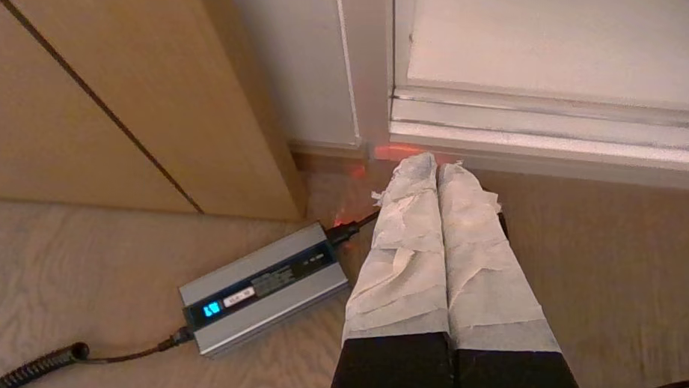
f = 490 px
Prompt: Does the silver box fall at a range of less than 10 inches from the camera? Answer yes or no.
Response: No

